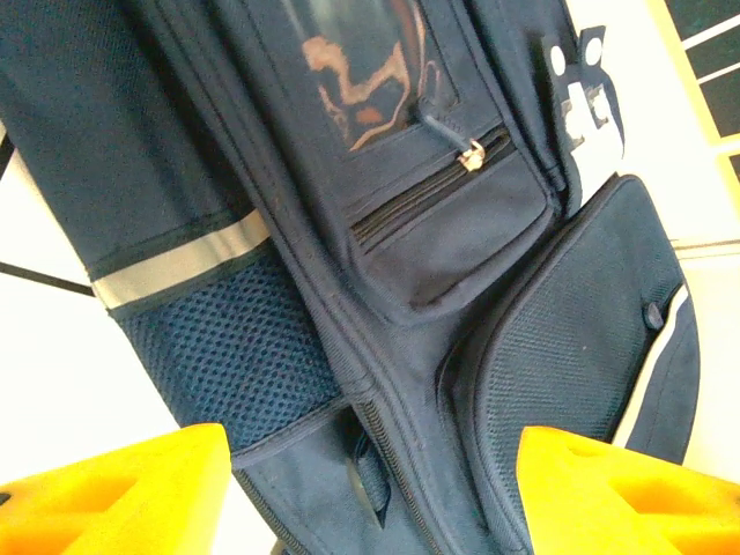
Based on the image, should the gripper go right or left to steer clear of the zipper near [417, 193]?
left
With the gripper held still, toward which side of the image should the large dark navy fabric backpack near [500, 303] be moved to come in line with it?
left
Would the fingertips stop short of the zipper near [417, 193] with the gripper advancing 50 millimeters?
yes
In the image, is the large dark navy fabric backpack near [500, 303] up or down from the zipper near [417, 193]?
down
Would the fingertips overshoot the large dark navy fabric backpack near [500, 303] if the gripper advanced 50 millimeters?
no
